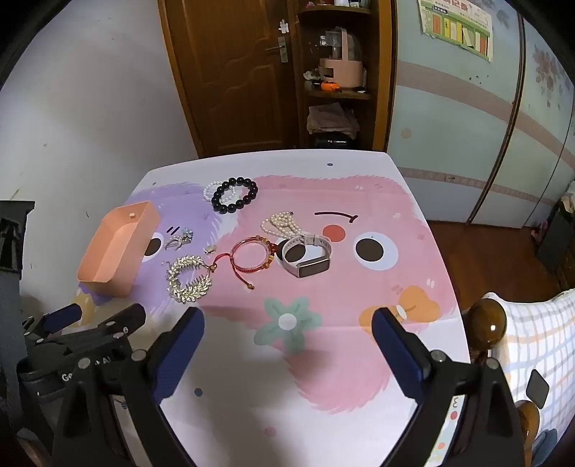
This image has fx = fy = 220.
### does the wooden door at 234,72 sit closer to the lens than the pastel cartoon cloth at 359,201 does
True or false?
False.

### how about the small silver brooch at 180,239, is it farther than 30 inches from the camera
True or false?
False.

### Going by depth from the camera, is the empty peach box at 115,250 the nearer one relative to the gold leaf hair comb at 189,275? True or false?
False.

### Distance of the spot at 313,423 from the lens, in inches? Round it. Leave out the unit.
7

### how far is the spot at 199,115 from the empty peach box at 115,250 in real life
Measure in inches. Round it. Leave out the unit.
59

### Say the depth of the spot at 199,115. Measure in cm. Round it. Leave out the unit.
137

